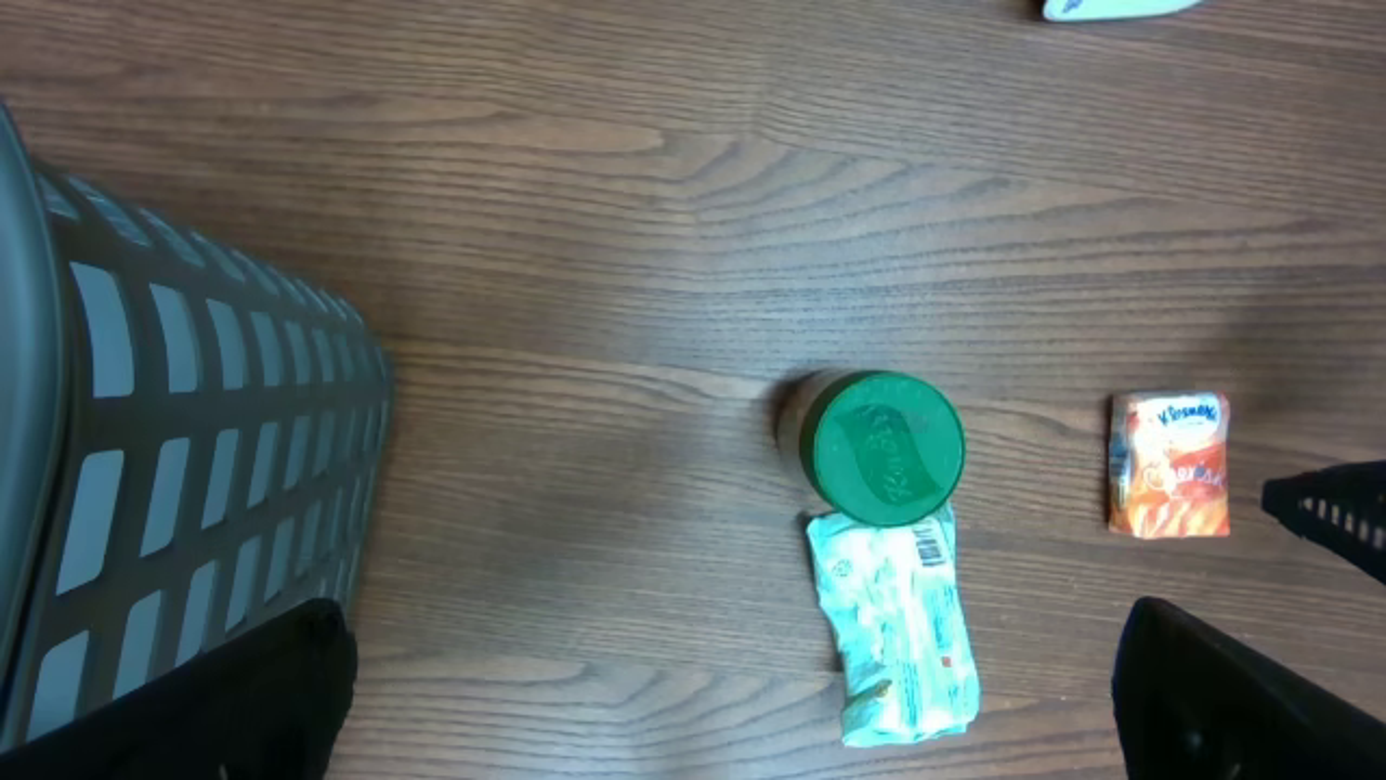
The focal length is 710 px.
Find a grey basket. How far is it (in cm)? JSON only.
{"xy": [195, 388], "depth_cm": 15.7}
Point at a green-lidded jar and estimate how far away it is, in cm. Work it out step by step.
Position in the image: (873, 443)
Edges: (871, 371), (871, 523)
Span in the image = 523 - 371 = 152 px
True span ≈ 6.3 cm
Depth = focal length × true span / span in the image = 710 × 6.3 / 152 = 29.4 cm
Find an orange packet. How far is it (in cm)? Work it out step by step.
Position in the image: (1166, 456)
Edges: (1169, 393), (1169, 536)
Span in the image = 536 - 393 = 143 px
True span ≈ 7.4 cm
Depth = focal length × true span / span in the image = 710 × 7.4 / 143 = 36.7 cm
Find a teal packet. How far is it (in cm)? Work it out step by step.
Position in the image: (882, 566)
Edges: (835, 634), (963, 614)
Span in the image = √((963 - 835)² + (634 - 614)²) = 130 px
True span ≈ 6.5 cm
Depth = focal length × true span / span in the image = 710 × 6.5 / 130 = 35.5 cm
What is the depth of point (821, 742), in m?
0.385
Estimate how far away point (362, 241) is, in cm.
36.2
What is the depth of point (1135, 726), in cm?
8.8
